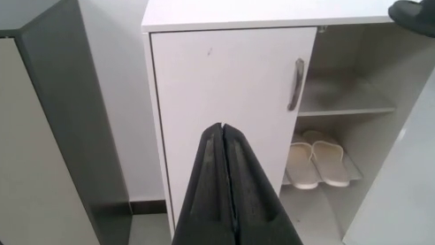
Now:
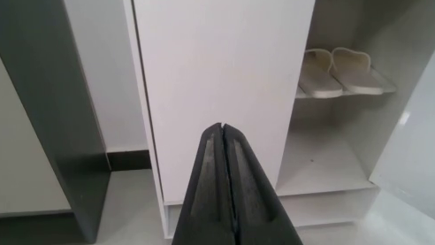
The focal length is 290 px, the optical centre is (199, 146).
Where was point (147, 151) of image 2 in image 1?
[163, 198]
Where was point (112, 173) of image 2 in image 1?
[134, 218]
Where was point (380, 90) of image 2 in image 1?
[347, 183]
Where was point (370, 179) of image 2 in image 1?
[343, 241]
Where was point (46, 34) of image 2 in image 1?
[93, 136]
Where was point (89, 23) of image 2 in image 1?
[122, 114]
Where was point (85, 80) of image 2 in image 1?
[116, 152]
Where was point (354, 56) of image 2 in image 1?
[330, 147]
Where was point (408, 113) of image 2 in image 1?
[368, 201]
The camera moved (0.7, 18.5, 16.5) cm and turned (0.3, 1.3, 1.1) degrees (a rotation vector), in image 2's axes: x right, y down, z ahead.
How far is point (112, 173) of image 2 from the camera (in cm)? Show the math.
Match in image 1: (134, 218)
Lens distortion: small
With the camera's turn undone = (134, 218) rotated by (-0.3, -1.3, -1.1) degrees = (128, 221)
Shift in y = 221 - 173 = 48 px
Pixels from centre = 221 - 146 = 75 px
Depth = (focal length * move down - pixels from centre * move ahead) / shift = (290 * 18.5 - 75 * 16.5) / 48 = (5365 - 1237.5) / 48 = 4127.5 / 48 = 86.0 cm
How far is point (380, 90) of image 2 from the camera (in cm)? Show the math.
Match in image 1: (347, 183)
Lens distortion: small
With the camera's turn undone = (347, 183) rotated by (-0.3, -1.3, -1.1) degrees = (340, 181)
Shift in y = 181 - 90 = 91 px
Pixels from centre = 181 - 146 = 35 px
Depth = (focal length * move down - pixels from centre * move ahead) / shift = (290 * 18.5 - 35 * 16.5) / 91 = (5365 - 577.5) / 91 = 4787.5 / 91 = 52.6 cm
